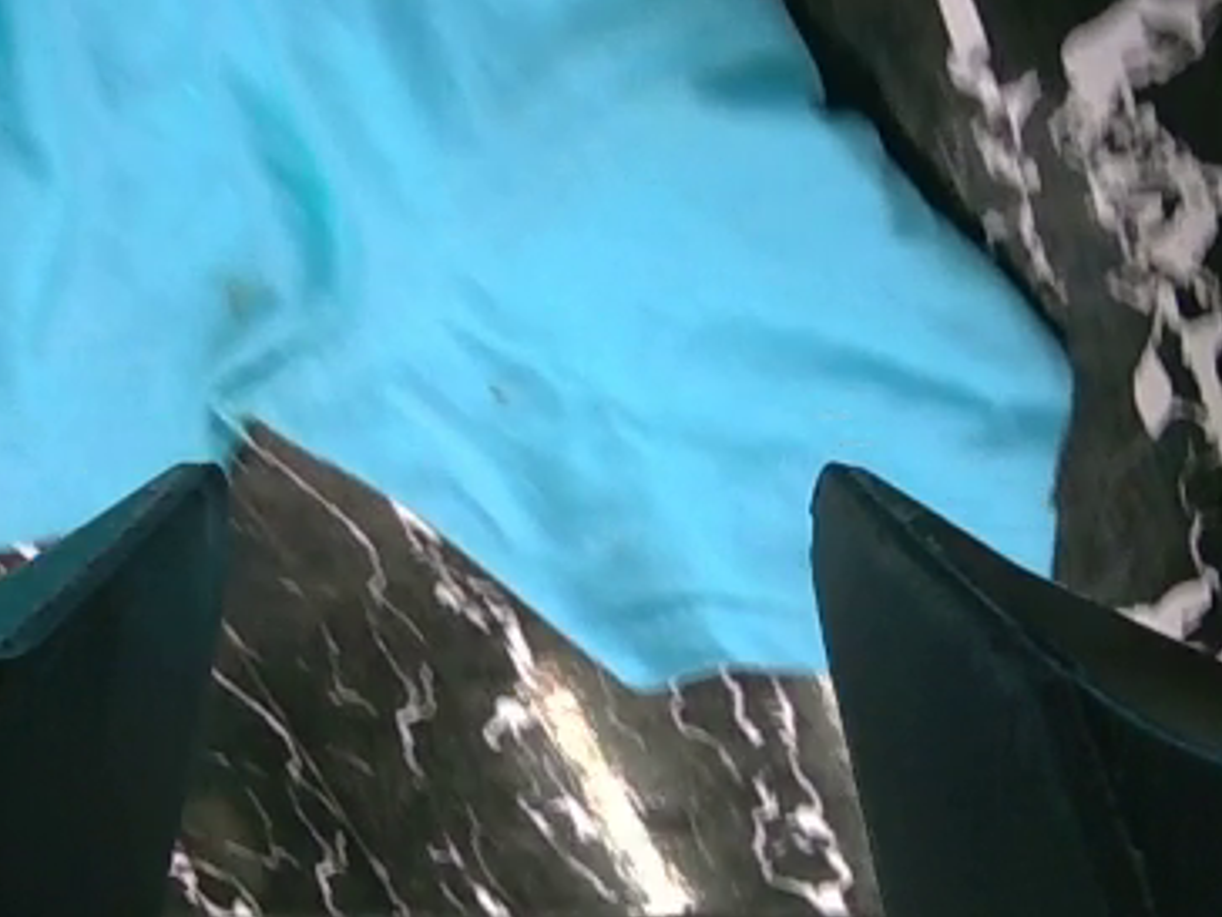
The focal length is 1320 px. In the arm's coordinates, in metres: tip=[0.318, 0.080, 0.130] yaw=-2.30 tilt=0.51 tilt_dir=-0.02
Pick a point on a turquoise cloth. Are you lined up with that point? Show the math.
Turquoise cloth: at (58, 8)
Going straight down, the gripper lands at: (730, 154)
Gap right in the image: about -0.147 m
Gap up in the image: about 0.016 m
Image right, in the arm's axes = (cos(yaw), sin(yaw)) = (cos(-2.30), sin(-2.30)) = (-0.666, -0.746)
Image up, in the arm's axes = (-sin(yaw), cos(yaw)) = (0.746, -0.666)
Move = gap right * image right + gap up * image up = -0.147 * (-0.666, -0.746) + 0.016 * (0.746, -0.666) = (0.110, 0.099) m
Goal = tip + move = (0.318, 0.080) + (0.110, 0.099) = (0.428, 0.179) m
Length of the move = sqrt(0.110^2 + 0.099^2) = 0.148 m
Lined up (within 0.02 m)? 0.148 >= 0.02, so no
